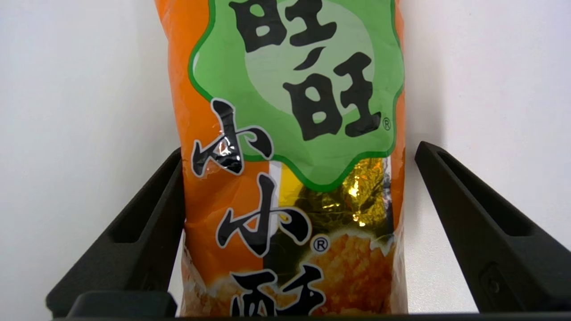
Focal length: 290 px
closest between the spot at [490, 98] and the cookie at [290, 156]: the cookie at [290, 156]
